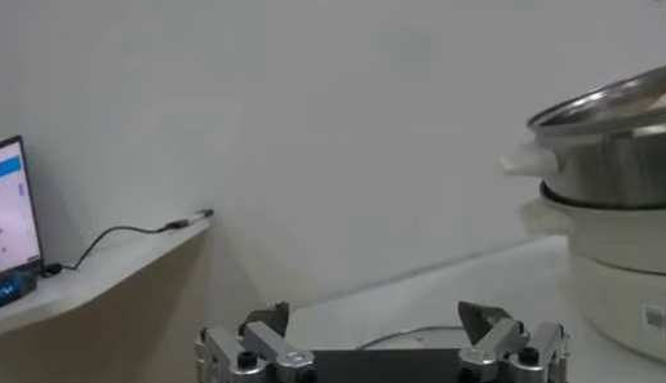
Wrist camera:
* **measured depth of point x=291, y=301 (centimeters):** 78
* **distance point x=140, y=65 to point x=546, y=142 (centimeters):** 66
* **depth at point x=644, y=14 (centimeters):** 60
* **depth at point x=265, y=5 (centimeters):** 69
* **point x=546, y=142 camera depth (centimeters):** 37
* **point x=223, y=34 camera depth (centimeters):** 71
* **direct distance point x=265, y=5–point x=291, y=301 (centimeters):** 50
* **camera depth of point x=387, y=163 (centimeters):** 70
